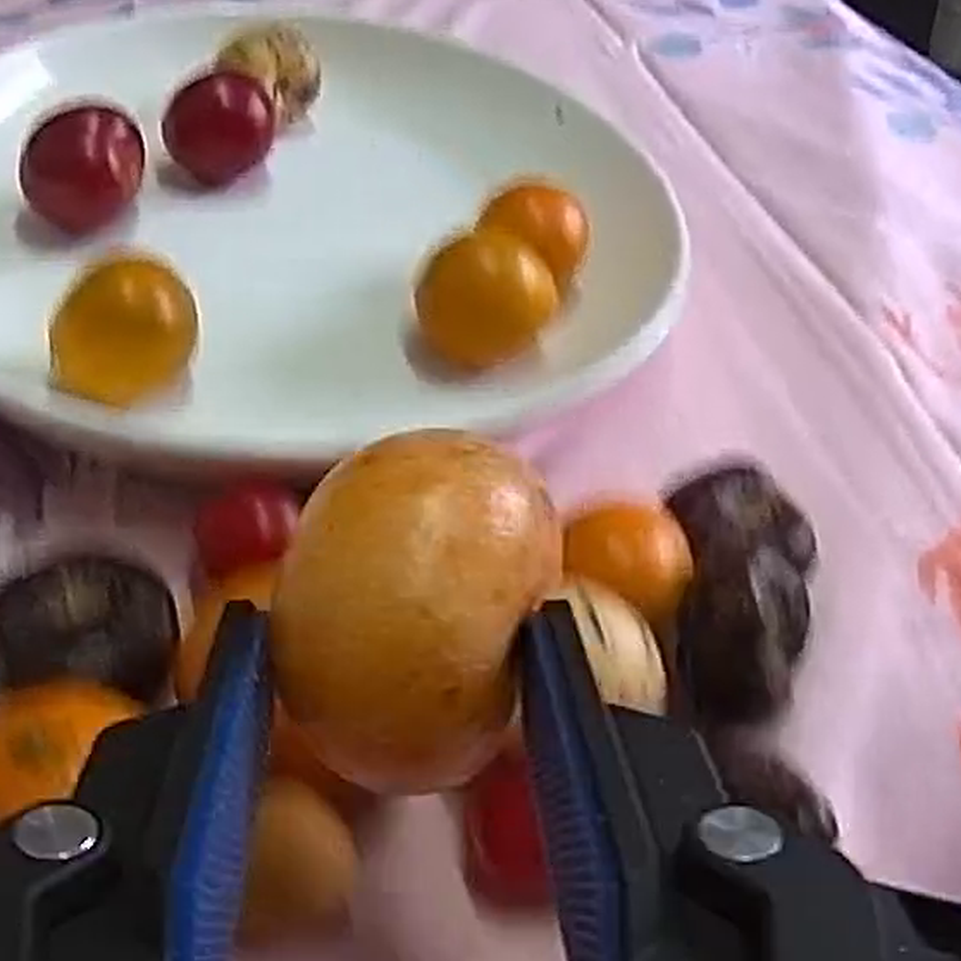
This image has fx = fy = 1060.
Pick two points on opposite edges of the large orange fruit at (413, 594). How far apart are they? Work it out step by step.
Physical size ≈ 4.5 cm
Endpoints: (351, 781), (467, 435)
Size in the image = √((467 - 351)² + (781 - 435)²) = 365 px
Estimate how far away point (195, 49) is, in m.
0.405
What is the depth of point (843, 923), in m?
0.065
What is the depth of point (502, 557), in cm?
12.1
